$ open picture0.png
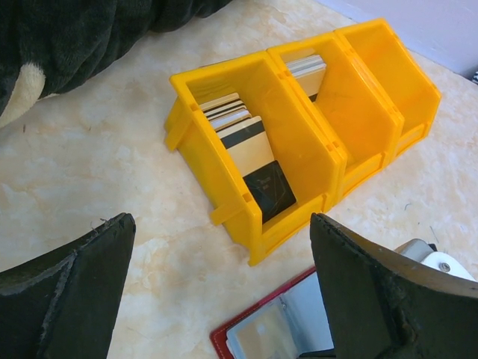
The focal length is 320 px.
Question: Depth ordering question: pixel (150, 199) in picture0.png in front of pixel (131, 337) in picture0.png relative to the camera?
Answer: No

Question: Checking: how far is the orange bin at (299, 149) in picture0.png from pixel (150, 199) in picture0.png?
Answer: 161 millimeters

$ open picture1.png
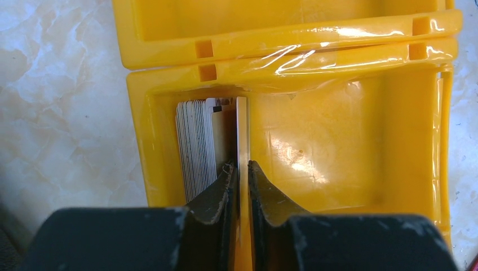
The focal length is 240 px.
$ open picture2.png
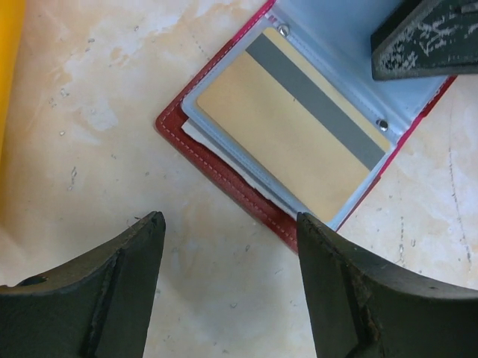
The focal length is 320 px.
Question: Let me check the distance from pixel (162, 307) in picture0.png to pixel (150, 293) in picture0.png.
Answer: 16 millimeters

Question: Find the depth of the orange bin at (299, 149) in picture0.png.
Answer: 344 millimeters

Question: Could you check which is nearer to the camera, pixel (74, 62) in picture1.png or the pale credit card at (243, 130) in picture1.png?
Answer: The pale credit card at (243, 130) in picture1.png

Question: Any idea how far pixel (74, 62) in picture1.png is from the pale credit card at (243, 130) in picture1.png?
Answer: 134 millimeters

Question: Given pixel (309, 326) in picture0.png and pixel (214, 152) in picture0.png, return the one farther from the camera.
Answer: Pixel (309, 326) in picture0.png

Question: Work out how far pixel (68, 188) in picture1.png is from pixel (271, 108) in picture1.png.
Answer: 170 millimeters

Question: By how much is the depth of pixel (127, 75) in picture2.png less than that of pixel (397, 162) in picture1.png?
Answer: 24 millimeters

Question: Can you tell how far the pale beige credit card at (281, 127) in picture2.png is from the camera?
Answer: 156 millimeters

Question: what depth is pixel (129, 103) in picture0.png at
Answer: 335 millimeters

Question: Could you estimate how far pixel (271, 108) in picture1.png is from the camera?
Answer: 181 millimeters

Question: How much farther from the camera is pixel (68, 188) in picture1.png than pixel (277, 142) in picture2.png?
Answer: 34 millimeters

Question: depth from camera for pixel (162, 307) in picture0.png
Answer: 277 millimeters

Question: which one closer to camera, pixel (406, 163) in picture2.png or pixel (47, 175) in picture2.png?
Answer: Pixel (47, 175) in picture2.png

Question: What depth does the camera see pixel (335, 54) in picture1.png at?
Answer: 128 millimeters

